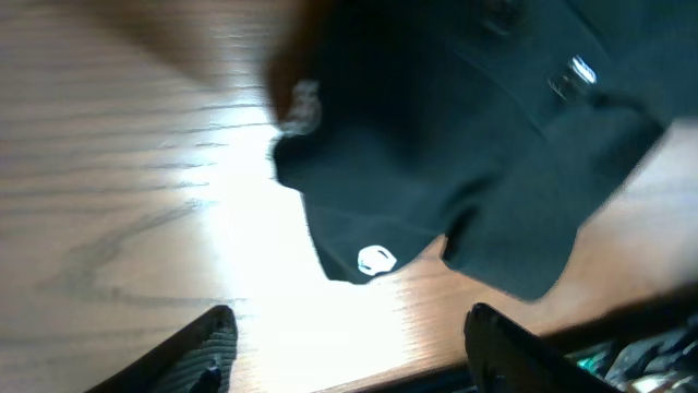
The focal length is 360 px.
Q1. How much should the claw move across and up or down to aim at the black cloth located at (449, 151) (metres)?
A1. right 0.032 meters, up 0.036 meters

Q2. would 0.07 meters of forward travel leave the gripper short of the black cloth located at (449, 151)
(yes/no)
A2. no

